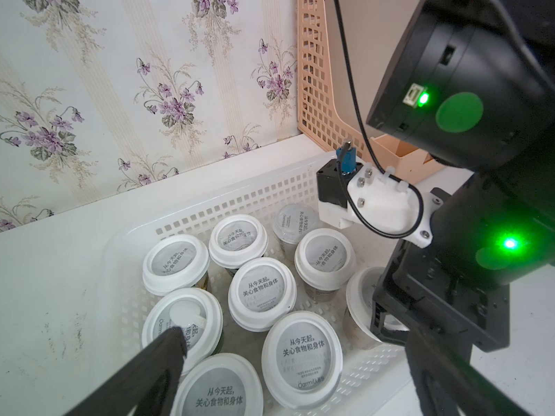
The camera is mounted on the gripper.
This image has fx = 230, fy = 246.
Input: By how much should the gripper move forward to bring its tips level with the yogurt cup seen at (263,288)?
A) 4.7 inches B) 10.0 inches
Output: A
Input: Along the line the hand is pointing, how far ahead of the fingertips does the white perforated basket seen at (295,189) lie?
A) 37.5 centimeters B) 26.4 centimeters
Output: B
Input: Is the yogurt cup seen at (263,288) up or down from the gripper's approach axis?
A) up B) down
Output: B
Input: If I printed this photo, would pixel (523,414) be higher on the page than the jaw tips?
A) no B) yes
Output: A
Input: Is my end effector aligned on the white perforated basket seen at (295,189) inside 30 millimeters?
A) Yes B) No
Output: B
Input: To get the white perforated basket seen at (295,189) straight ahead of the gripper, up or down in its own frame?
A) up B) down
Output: B
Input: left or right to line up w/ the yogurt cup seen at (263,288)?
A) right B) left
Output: B
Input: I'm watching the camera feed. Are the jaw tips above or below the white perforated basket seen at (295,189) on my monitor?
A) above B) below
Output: B
